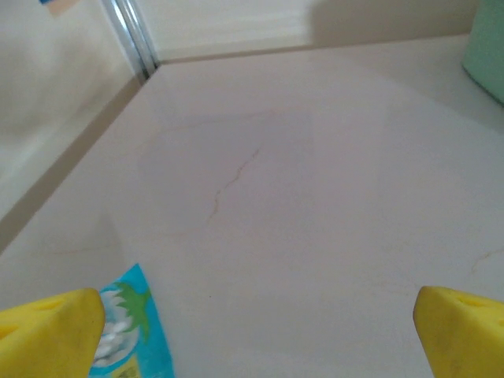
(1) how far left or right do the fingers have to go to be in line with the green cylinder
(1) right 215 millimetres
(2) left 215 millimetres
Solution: (1)
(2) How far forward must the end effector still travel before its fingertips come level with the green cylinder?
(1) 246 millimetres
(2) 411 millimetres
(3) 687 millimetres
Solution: (1)
